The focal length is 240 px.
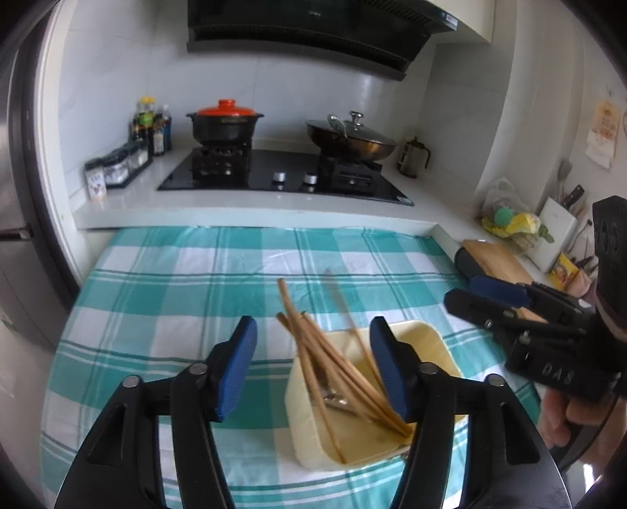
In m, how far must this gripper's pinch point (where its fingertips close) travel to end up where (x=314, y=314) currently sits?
0.26

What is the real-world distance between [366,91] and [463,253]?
2.660ft

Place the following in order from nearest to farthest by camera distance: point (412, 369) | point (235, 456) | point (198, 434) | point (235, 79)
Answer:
1. point (198, 434)
2. point (412, 369)
3. point (235, 456)
4. point (235, 79)

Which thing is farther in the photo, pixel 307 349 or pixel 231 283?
pixel 231 283

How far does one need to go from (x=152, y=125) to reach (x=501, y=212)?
130.5 centimetres

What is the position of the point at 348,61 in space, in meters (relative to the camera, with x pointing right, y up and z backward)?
(0.145, 0.783, -0.715)

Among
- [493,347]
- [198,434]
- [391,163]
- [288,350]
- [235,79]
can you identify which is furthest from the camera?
[391,163]

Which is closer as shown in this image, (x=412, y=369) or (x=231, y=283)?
(x=412, y=369)

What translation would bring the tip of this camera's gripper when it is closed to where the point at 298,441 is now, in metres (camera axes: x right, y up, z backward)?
(-0.013, -0.154, -0.067)

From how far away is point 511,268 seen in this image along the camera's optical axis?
0.49m

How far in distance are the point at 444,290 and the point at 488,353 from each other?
0.602 ft

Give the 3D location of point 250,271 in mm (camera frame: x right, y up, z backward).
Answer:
(-113, -23, -438)

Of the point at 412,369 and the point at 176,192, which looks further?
the point at 176,192

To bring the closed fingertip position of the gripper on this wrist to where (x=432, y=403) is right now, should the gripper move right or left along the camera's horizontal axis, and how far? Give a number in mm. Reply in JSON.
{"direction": "right", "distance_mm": 41}

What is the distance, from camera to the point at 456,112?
72.4 centimetres

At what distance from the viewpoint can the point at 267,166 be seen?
741 mm

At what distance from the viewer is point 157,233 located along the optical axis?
0.47 m

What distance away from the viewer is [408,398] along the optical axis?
0.07 meters

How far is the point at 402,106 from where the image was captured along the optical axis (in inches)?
36.37

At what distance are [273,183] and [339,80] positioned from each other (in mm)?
626

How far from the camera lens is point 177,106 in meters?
0.74

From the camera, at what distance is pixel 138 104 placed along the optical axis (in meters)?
0.61

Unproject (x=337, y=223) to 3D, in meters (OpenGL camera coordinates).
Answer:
(0.064, 0.087, -0.584)

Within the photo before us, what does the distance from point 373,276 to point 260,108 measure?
82.3 centimetres

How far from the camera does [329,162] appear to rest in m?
0.77

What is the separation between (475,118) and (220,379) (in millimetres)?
1034

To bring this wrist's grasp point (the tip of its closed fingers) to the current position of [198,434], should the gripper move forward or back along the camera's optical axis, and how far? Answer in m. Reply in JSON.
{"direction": "back", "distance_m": 0.078}
